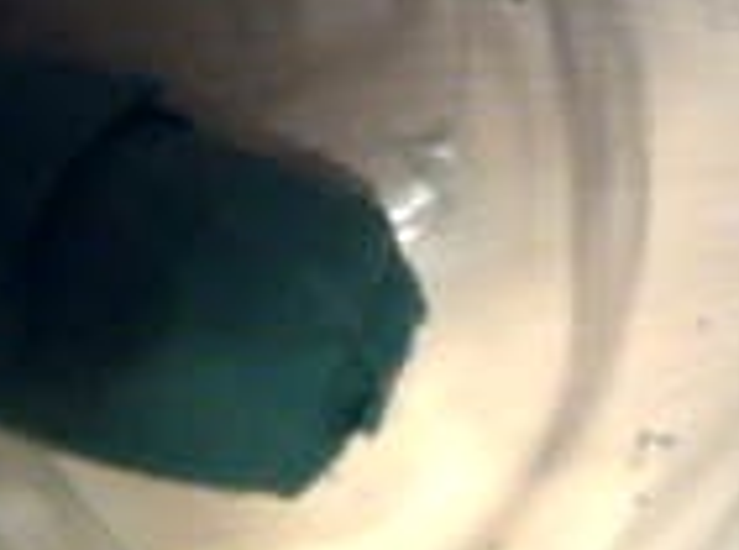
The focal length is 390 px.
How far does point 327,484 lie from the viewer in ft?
0.216

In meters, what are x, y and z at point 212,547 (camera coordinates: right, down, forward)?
(-0.034, 0.053, 0.067)

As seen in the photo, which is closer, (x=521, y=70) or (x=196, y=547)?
(x=521, y=70)

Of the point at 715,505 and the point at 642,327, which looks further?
the point at 715,505

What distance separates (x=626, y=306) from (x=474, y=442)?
0.037 meters

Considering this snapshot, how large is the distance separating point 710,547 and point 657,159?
17.0 centimetres

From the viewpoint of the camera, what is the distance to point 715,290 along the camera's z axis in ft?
0.194

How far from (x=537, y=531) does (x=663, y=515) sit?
0.158 ft

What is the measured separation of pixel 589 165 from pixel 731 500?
0.142m

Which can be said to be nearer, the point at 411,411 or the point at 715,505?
the point at 411,411

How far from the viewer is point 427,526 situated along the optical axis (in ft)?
0.237

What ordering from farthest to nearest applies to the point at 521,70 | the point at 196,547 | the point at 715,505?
the point at 715,505 > the point at 196,547 > the point at 521,70

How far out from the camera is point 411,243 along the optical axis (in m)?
0.053

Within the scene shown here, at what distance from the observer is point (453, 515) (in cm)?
7.2

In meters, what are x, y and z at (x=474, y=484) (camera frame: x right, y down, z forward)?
(0.019, 0.041, 0.069)

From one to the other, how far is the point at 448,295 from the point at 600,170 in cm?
3.0

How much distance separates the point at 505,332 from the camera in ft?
0.192

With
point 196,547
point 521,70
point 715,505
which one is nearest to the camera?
point 521,70

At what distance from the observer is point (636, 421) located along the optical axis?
0.069 metres

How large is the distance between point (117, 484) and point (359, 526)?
0.046m

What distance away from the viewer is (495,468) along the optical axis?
6.8 cm

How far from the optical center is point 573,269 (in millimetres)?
56

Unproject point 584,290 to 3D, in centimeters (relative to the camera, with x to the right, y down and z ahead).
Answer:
(3.4, 0.2, 5.7)
